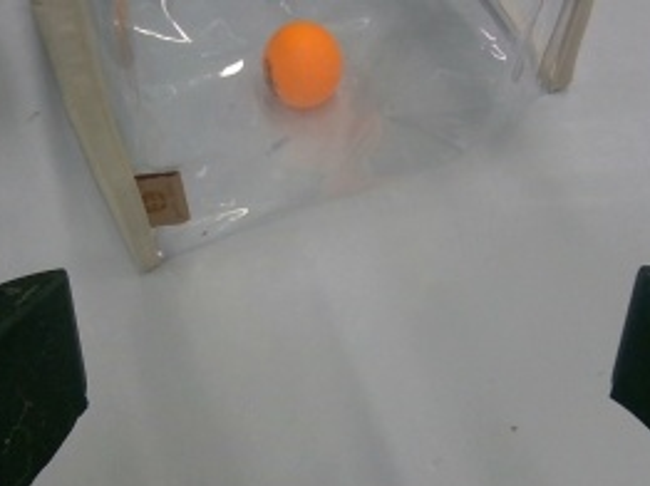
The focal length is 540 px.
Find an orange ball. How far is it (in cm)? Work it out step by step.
Pixel: (303, 55)
Opposite edges: (274, 35), (332, 93)
Size in the image = sqrt((332 - 274)^2 + (93 - 35)^2) = 82 px
Real size ≈ 4.0 cm
Depth = focal length * real size / size in the image = 540 * 4.0 / 82 = 26.3 cm
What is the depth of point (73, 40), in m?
0.155
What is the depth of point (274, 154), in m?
0.281
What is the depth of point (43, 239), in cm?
26.9
